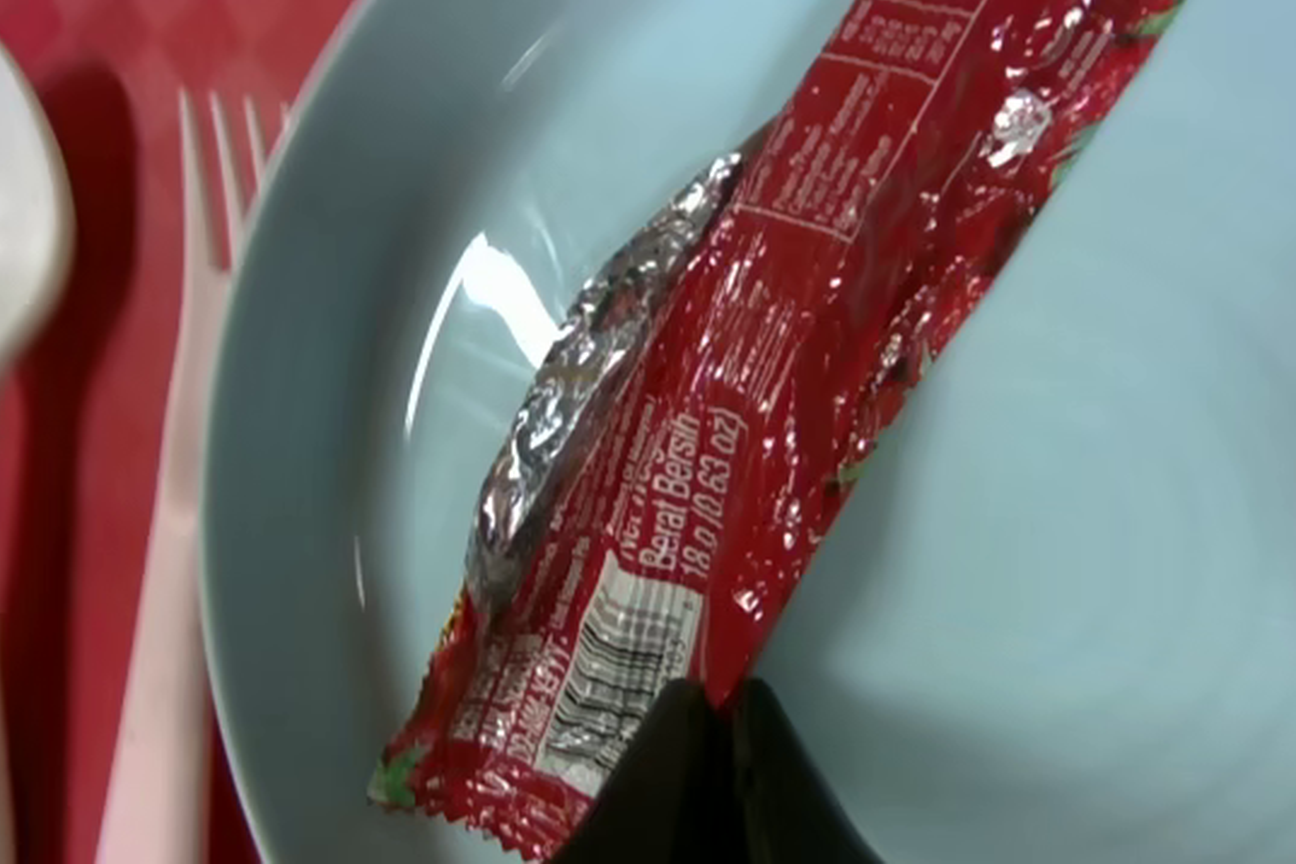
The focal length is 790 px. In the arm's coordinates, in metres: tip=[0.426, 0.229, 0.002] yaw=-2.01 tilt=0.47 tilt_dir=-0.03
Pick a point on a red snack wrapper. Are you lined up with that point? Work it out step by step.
Red snack wrapper: at (961, 88)
Spot straight below the gripper: (725, 696)
Offset right in the image: about 0.028 m
Offset up in the image: about 0.074 m
Image right, in the arm's axes = (cos(yaw), sin(yaw)) = (cos(-2.01), sin(-2.01)) = (-0.425, -0.905)
Image up, in the arm's axes = (-sin(yaw), cos(yaw)) = (0.905, -0.425)
Move = offset right * image right + offset up * image up = 0.028 * (-0.425, -0.905) + 0.074 * (0.905, -0.425) = (0.055, -0.057) m
Goal = tip + move = (0.426, 0.229) + (0.055, -0.057) = (0.481, 0.172) m
Distance to move = sqrt(0.055^2 + (-0.057)^2) = 0.079 m
Lined up (within 0.02 m)? 0.079 >= 0.02, so no
